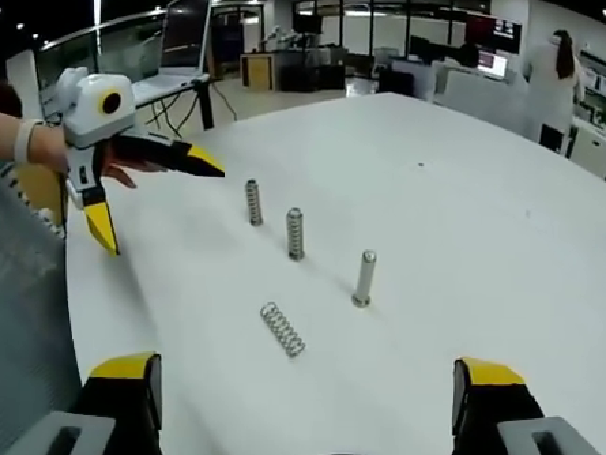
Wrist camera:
- which one closer to camera, the point at (82, 356) or the point at (214, 429)?
- the point at (214, 429)
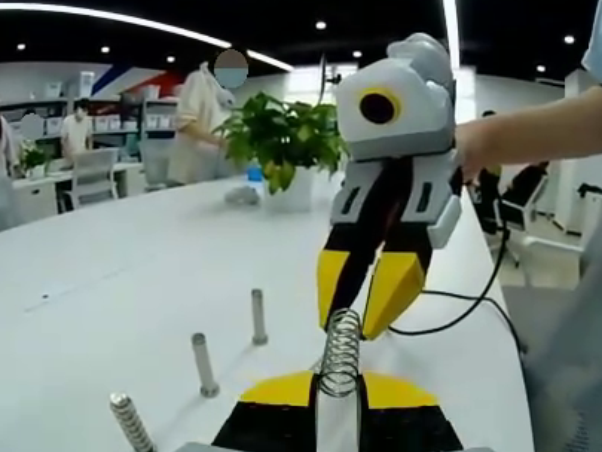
- which one closer to camera, the spring located at (344, 353) or the point at (531, 155)?
- the spring located at (344, 353)
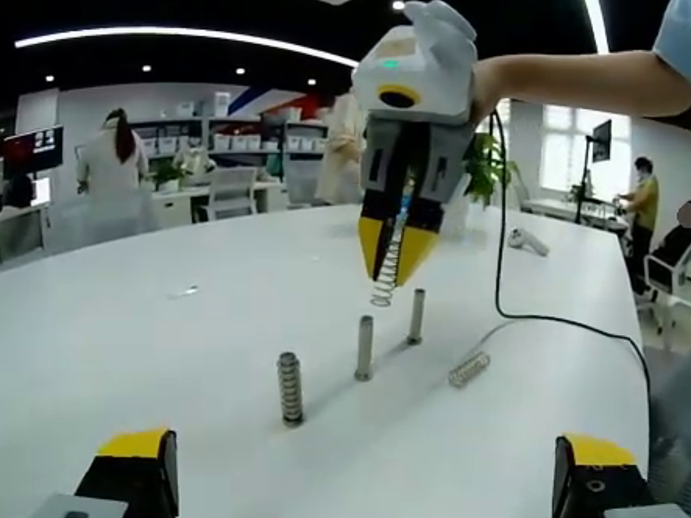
- which one closer to camera, the point at (230, 354) or the point at (103, 404)?
- the point at (103, 404)
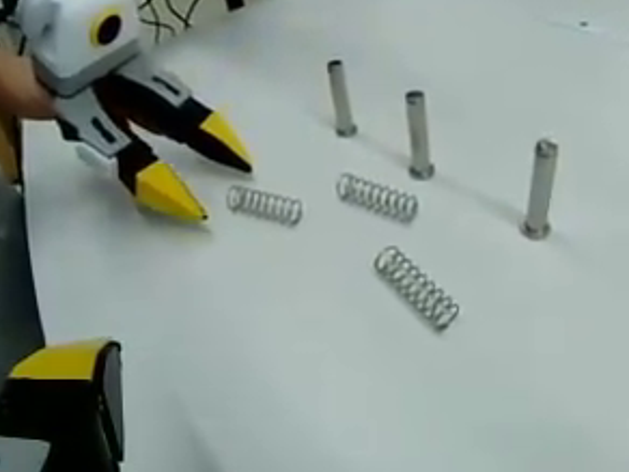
- which one closer to camera, the spring located at (414, 287) or the point at (240, 110)?
- the spring located at (414, 287)
